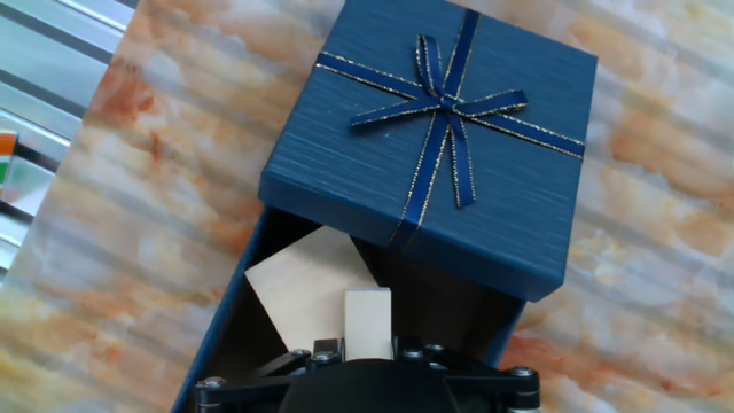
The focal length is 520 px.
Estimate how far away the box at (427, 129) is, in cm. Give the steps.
True span: about 14.8 cm
Edge pixels: (306, 84), (577, 185)
Apparent span = sqrt((577 - 306)^2 + (185 - 84)^2) = 289 px
Distance = focal length * true span / apparent span = 520 * 14.8 / 289 = 26.6 cm
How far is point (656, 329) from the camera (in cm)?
34.4
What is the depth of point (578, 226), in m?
0.342
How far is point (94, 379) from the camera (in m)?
0.347
